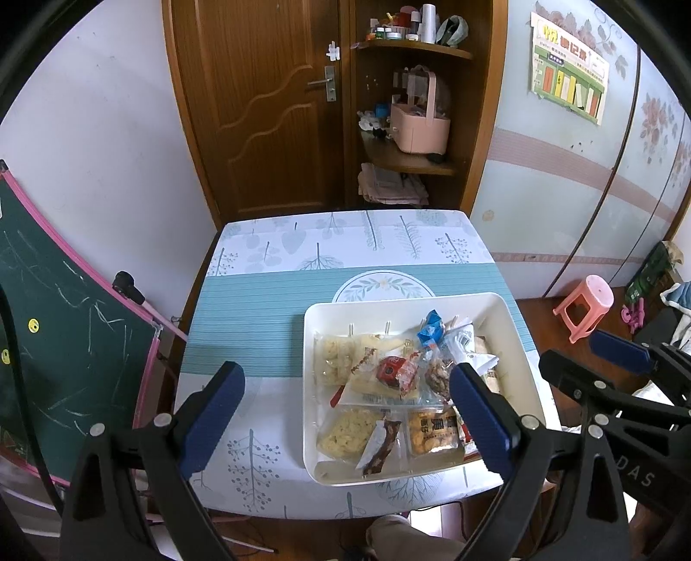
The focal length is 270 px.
In this image, the depth of the spot at (386,97) is roughly 101.7 centimeters.
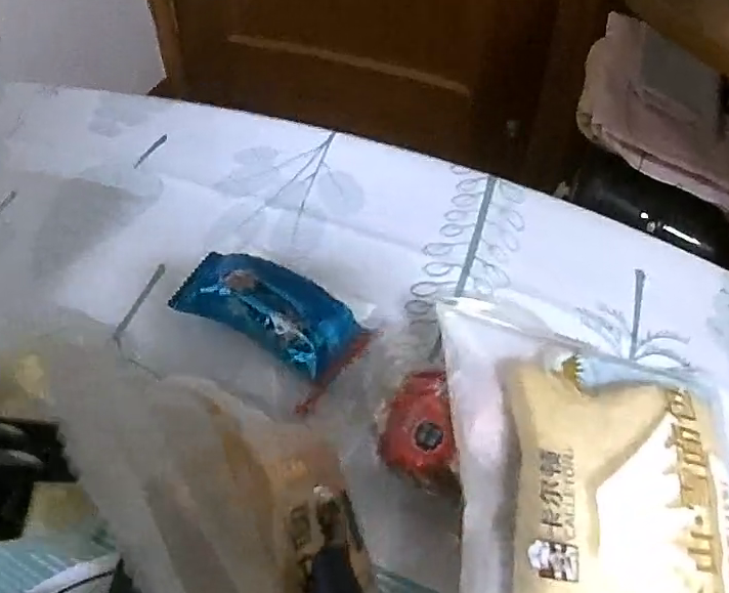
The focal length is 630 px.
In this image, the depth of the spot at (504,52) is roughly 110.0 centimeters.
